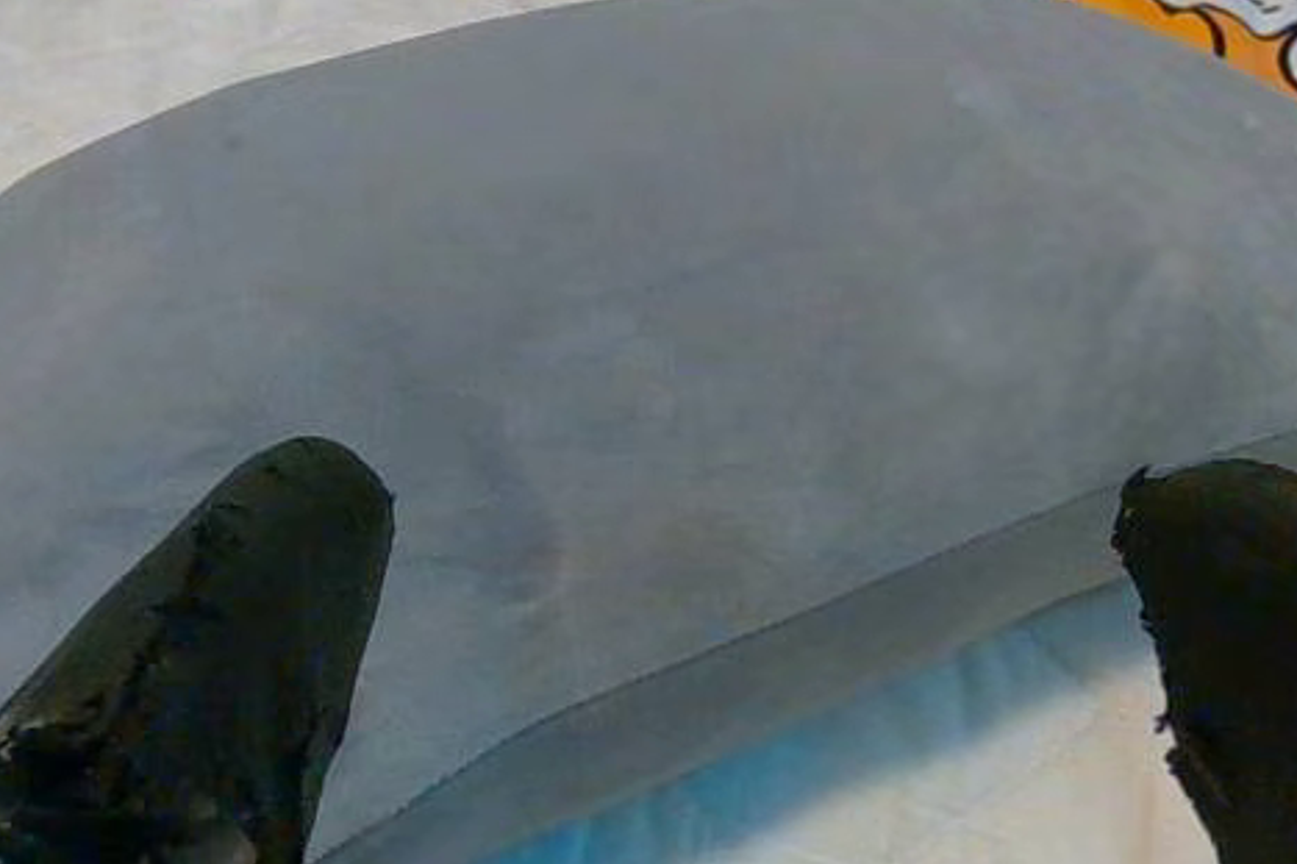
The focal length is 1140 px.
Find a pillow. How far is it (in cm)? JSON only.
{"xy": [754, 329], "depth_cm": 21.2}
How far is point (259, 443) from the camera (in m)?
0.186
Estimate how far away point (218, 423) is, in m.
0.188
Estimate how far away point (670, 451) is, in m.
0.202
